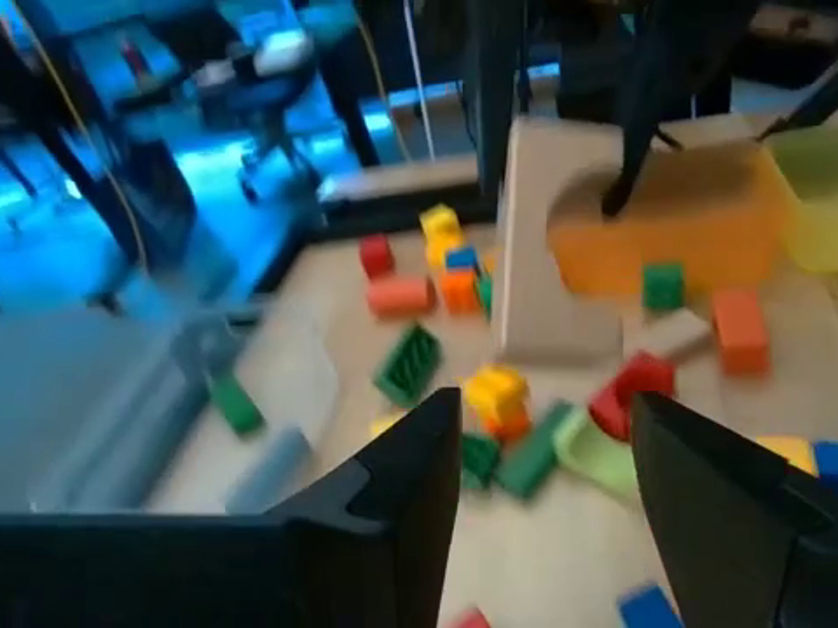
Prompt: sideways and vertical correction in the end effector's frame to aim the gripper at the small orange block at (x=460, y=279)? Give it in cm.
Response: The gripper should go 3.1 centimeters to the left and 8.5 centimeters down.

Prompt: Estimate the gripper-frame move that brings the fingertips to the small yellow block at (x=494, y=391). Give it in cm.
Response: The fingertips will meet the small yellow block at (x=494, y=391) after a gripper-frame move of 0.2 centimeters to the left, 12.1 centimeters down and 24.8 centimeters forward.

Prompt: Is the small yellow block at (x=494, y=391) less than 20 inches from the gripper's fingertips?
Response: Yep

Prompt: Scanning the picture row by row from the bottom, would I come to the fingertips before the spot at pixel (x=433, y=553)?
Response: Nope.

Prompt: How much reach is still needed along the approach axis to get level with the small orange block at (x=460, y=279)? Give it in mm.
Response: Around 396 millimeters to go.

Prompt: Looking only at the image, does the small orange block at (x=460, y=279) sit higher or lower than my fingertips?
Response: In the image, the small orange block at (x=460, y=279) appears higher than the fingertips.

